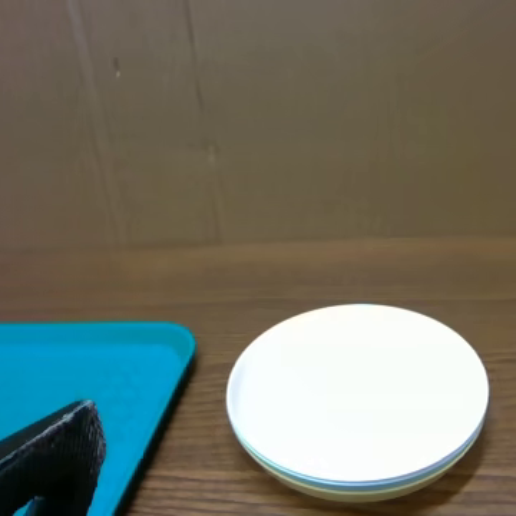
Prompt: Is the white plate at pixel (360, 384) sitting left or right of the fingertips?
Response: Right.

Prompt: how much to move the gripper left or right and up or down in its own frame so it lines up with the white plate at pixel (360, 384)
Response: 2.8cm right, 16.8cm down.

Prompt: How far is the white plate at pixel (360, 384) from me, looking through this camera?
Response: Approximately 35.8cm.

